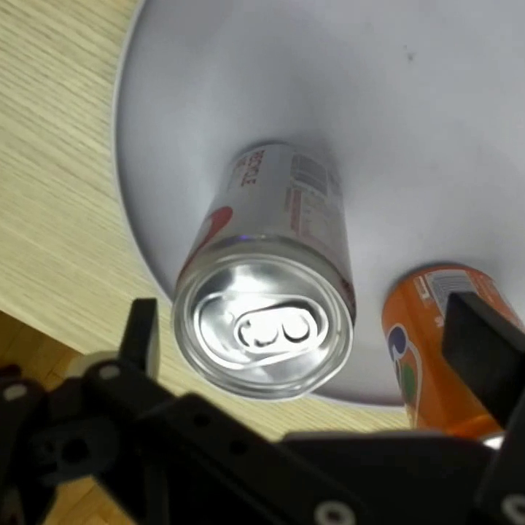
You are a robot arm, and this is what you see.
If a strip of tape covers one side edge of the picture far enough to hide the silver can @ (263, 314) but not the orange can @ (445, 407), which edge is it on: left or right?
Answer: Left
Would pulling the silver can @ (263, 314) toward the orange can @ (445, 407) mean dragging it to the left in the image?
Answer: No
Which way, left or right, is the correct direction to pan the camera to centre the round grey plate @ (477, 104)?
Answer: Right
